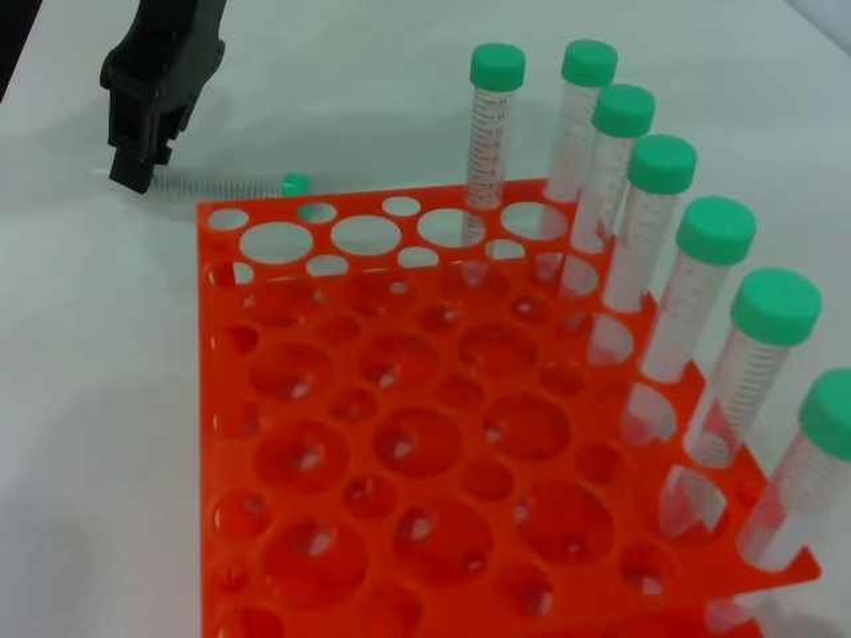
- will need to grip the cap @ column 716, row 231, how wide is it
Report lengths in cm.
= 2.0
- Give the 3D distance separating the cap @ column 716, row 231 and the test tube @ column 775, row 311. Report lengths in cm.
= 3.3
